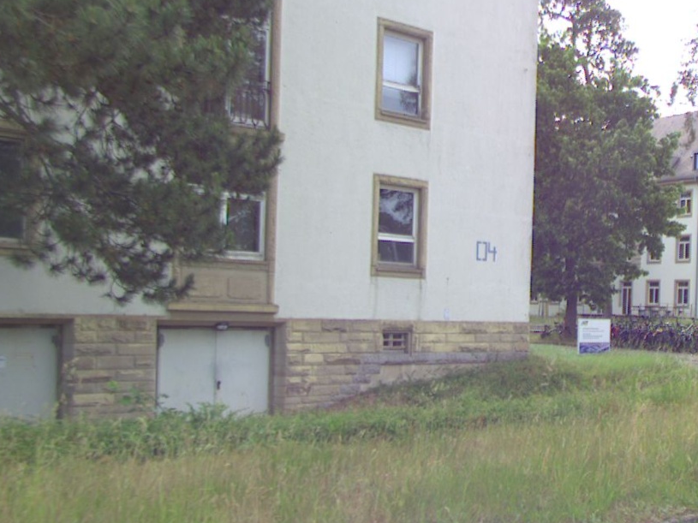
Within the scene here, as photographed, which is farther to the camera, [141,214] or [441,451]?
[141,214]

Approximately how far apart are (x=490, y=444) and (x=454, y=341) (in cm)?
1379

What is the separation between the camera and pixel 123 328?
55.3 feet

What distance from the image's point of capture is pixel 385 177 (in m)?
19.8

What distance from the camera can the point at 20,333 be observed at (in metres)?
16.4

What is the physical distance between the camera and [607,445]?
22.2ft

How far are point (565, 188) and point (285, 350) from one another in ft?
62.6

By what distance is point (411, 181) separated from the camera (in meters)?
20.2

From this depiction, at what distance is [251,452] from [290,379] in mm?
11925

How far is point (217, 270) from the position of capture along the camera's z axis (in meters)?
17.8

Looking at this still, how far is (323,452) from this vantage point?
20.8ft

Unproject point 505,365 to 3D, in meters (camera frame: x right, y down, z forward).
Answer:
(3.75, 2.39, 19.87)

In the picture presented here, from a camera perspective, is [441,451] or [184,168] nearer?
[441,451]

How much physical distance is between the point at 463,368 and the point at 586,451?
13905 millimetres

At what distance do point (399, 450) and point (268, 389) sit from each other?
1208cm

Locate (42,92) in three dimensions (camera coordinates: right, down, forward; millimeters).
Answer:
(-2471, -1321, 7633)

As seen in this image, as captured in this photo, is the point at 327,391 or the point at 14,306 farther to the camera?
the point at 327,391

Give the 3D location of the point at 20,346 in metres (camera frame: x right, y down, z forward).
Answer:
(-5.79, 1.51, 16.35)

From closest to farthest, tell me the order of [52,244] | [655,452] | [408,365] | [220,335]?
[655,452], [52,244], [220,335], [408,365]

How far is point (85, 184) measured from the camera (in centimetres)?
922

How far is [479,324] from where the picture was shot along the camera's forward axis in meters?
21.1

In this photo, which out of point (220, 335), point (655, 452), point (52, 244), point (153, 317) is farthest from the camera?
point (220, 335)

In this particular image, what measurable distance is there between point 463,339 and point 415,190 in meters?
3.73
